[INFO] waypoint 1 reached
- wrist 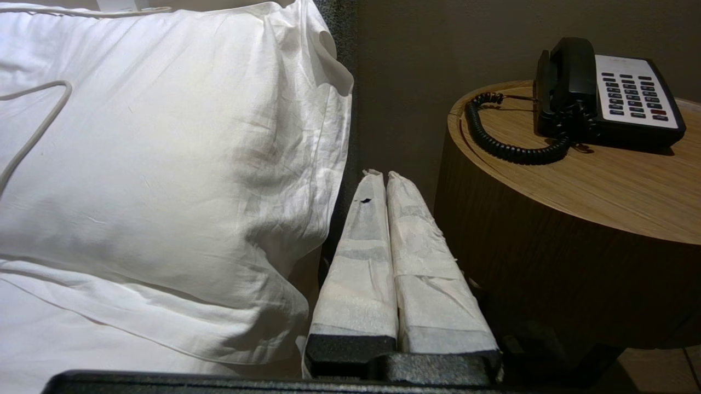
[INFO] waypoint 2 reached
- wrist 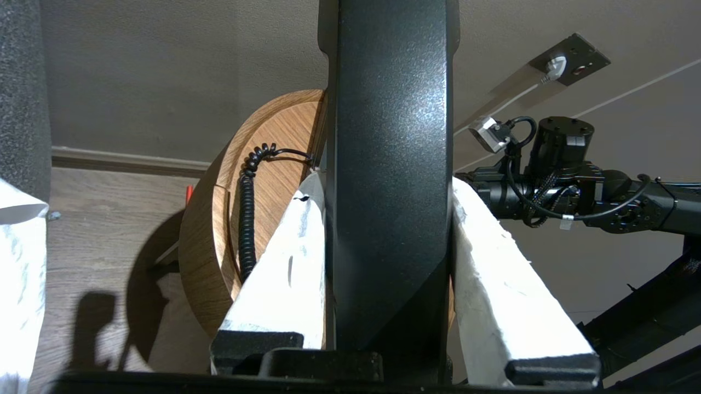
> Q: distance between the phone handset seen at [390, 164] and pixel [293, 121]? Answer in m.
0.389
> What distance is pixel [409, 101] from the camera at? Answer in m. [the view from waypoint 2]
0.094
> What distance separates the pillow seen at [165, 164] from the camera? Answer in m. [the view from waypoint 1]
0.276
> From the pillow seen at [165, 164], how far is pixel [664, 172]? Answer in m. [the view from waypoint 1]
0.495
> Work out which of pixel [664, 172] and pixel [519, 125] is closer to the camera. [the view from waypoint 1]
pixel [664, 172]
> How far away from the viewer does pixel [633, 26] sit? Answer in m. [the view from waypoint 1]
0.624
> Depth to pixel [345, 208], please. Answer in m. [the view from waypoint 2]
0.094
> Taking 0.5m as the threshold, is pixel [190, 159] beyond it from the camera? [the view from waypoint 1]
No
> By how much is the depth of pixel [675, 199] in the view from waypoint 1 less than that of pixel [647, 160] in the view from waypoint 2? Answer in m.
0.443
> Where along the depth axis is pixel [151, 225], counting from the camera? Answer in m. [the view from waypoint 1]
0.259
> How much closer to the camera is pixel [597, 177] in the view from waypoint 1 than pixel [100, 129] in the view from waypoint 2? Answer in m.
0.252
